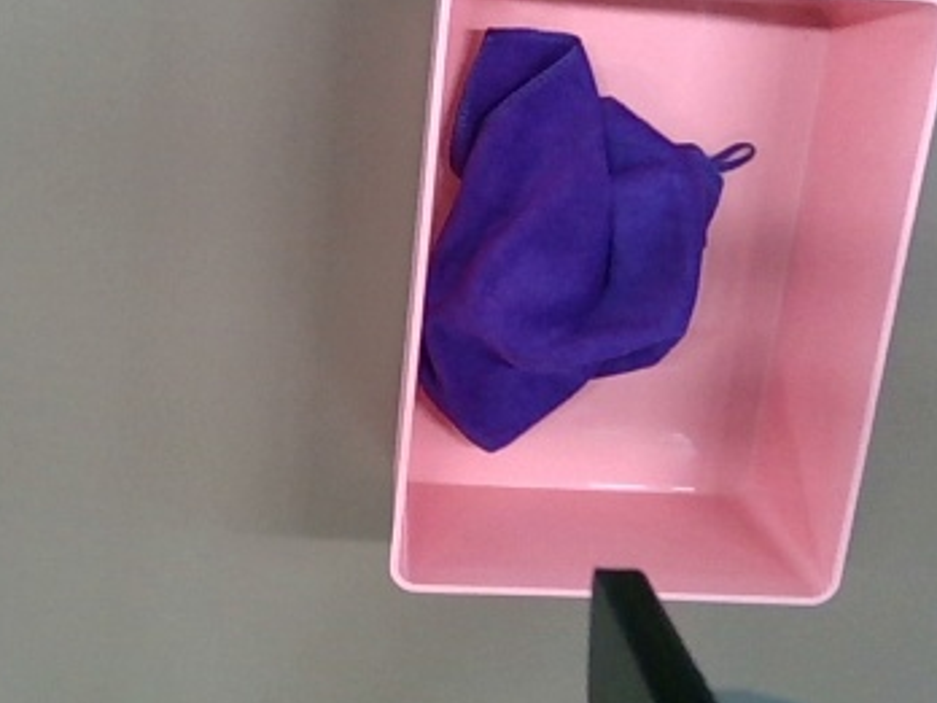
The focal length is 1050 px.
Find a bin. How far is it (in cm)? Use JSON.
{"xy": [873, 292], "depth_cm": 54.2}
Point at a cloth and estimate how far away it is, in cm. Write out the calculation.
Pixel: (561, 251)
Endpoints: (486, 447), (615, 101)
Span in pixels = sqrt((615 - 486)^2 + (447 - 101)^2) = 369 px
Actual span: about 21.1 cm
Distance = focal length * actual span / span in pixels = 1050 * 21.1 / 369 = 60.0 cm
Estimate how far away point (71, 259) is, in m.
0.592
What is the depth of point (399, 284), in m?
0.606
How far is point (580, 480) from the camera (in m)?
0.640
